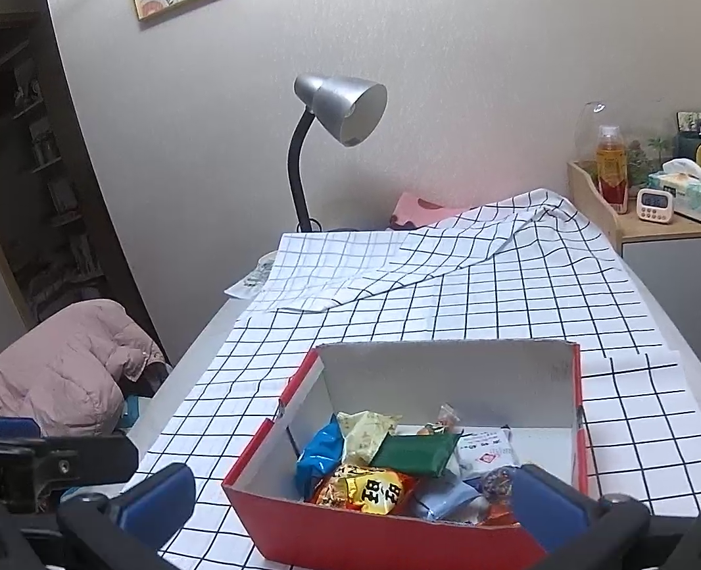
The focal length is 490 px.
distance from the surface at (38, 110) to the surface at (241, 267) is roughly 2.51 m
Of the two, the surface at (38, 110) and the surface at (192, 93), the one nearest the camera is the surface at (192, 93).
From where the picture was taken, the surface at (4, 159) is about 2.79 m away.
